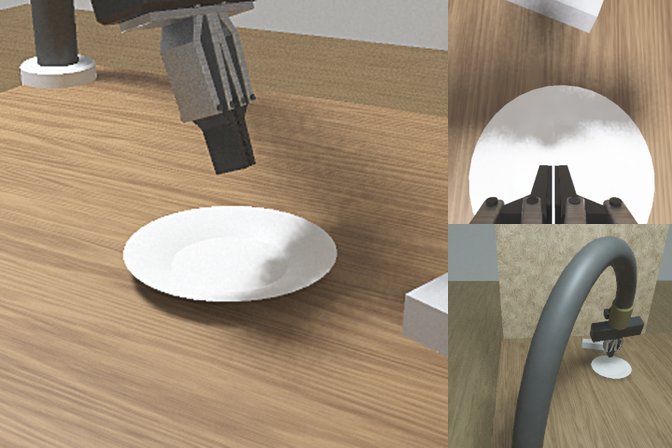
Query: what is distance of the plate at (x=563, y=139) to the camera
Give it in inches.
Result: About 7.9 inches
Query: What depth does the camera see pixel (x=587, y=29) at? Give it in inches.
Result: About 8.8 inches
Query: How long would a straight line from the plate at (x=563, y=139) to pixel (x=609, y=78) be? Give it in inches.
Result: About 2.8 inches
